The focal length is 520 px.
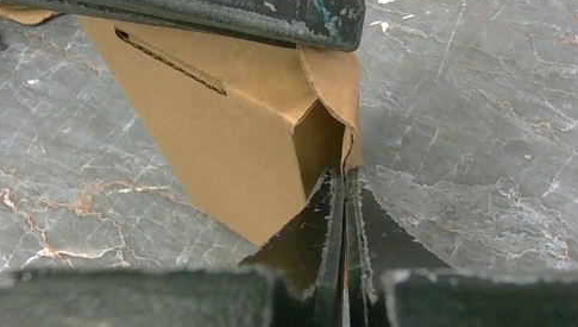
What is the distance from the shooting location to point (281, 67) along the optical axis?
0.129m

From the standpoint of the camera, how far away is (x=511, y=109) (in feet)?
0.868

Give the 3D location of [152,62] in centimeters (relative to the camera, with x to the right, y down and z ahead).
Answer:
(-3.7, -2.9, 14.7)

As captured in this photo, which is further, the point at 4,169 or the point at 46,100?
the point at 46,100

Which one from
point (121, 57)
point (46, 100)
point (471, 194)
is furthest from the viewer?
point (46, 100)

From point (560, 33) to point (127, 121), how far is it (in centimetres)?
26.1

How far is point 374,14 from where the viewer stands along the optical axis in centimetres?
32.1

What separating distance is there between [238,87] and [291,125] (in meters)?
0.018

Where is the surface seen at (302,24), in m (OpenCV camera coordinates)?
(0.003, -0.030, 0.110)

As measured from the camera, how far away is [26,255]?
0.872 ft

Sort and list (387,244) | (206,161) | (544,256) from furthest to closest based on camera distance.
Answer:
(544,256) > (206,161) > (387,244)

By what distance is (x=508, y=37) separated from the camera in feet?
0.962

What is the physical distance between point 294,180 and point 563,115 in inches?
7.18

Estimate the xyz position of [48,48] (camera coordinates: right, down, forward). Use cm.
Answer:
(-15.6, -7.6, 34.9)

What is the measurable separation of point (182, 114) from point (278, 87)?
0.165 feet

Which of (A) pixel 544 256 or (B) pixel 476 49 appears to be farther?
(B) pixel 476 49

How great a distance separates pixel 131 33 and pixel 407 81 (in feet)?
0.602

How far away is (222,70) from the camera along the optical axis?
132 mm

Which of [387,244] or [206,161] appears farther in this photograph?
[206,161]

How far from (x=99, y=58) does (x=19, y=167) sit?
3.24 inches

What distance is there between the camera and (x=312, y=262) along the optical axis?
3.21 inches

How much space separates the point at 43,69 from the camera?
33.8 centimetres

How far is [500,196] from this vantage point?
0.784 ft
